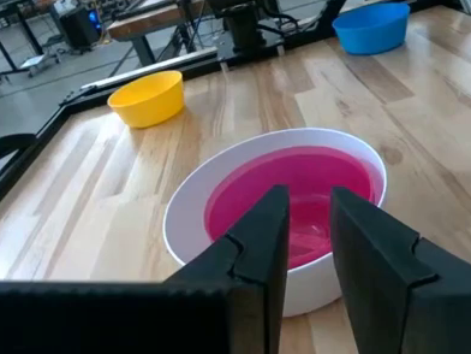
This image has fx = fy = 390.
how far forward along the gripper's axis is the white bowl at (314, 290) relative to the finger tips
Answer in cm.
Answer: 8.6 centimeters
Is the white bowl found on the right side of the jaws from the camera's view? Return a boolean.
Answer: True
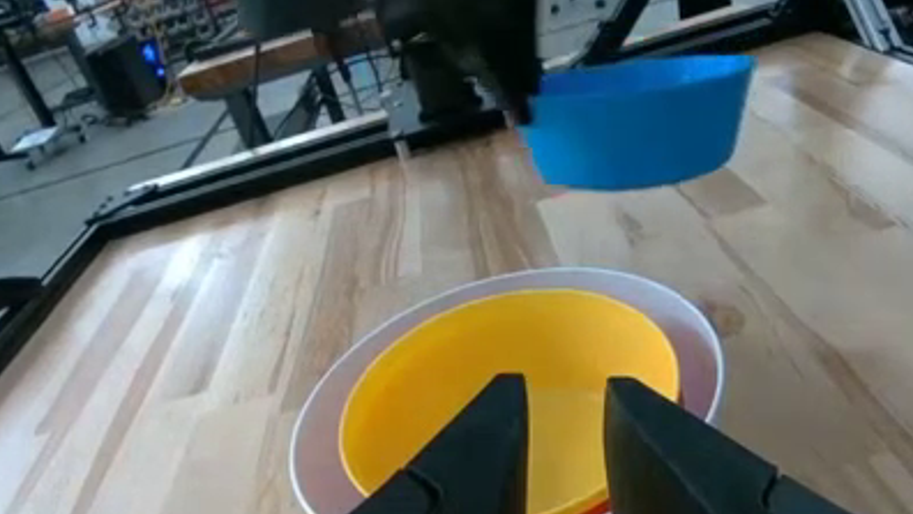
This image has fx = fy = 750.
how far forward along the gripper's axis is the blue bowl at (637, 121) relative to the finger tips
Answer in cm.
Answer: 22.9 centimeters
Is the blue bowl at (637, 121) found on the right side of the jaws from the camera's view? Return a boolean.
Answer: True
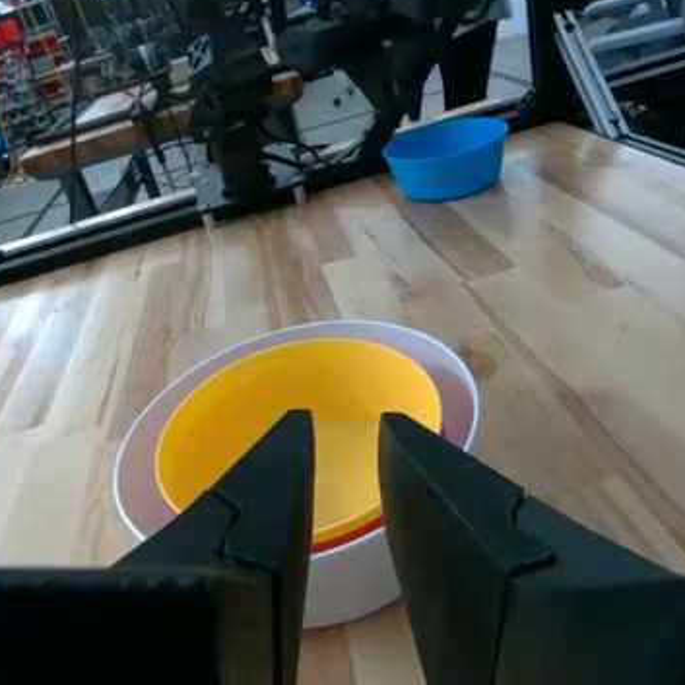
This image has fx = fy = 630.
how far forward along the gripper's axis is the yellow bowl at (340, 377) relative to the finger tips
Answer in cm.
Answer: 18.6 centimeters
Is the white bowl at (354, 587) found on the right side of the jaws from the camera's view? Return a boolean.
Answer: True
